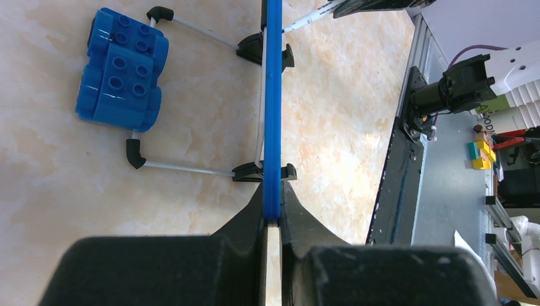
Question: Would a person facing the camera need to reach to their right to get the blue block at (118, 99)?
Answer: yes

Question: A crop window starts centred on the image; to move it farther from the blue block at (118, 99), should it slide right or left?
Answer: right

